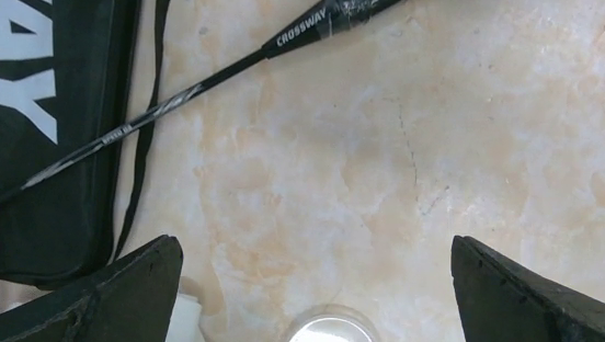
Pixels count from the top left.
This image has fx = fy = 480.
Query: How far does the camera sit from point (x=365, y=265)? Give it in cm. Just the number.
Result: 29.3
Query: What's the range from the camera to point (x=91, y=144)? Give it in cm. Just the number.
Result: 29.0
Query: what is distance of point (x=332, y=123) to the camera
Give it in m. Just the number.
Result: 0.292
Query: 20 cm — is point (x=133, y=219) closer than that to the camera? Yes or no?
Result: no
